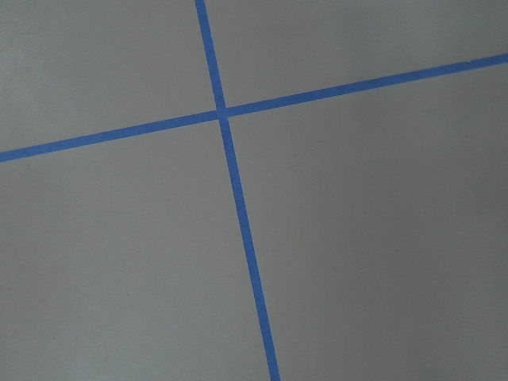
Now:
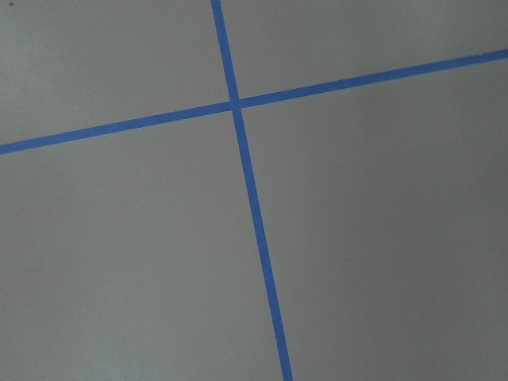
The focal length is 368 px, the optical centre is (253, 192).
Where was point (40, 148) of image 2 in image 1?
[24, 158]
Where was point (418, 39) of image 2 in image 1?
[406, 45]
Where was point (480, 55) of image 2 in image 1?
[469, 61]
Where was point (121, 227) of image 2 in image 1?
[107, 238]
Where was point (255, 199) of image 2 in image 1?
[244, 209]
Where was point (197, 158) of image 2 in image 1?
[184, 167]
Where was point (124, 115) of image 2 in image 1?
[109, 125]
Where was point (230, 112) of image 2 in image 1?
[217, 121]
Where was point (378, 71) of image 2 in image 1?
[366, 78]
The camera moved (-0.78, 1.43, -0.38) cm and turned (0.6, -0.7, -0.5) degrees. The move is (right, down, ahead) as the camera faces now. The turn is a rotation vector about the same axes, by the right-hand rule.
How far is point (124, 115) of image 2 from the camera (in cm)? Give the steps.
In image 1: (109, 125)
Lens distortion: small
Corrected for the turn = (109, 125) rotated by (-0.6, 0.7, 0.5) degrees = (115, 128)
Shift in y = 128 - 115 = 13 px
Pixels from centre = 128 - 192 = -64 px
Depth = (focal length × move down - pixels from centre × move ahead) / shift = (368 × 1.43 - (-64) × (-0.38)) / 13 = (526.24 - 24.32) / 13 = 501.92 / 13 = 38.6 cm
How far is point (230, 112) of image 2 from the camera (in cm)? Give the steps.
In image 1: (217, 121)
Lens distortion: small
Corrected for the turn = (217, 121) rotated by (-0.6, 0.7, 0.5) degrees = (222, 125)
Shift in y = 125 - 112 = 13 px
Pixels from centre = 125 - 192 = -67 px
Depth = (focal length × move down - pixels from centre × move ahead) / shift = (368 × 1.43 - (-67) × (-0.38)) / 13 = (526.24 - 25.46) / 13 = 500.78 / 13 = 38.5 cm
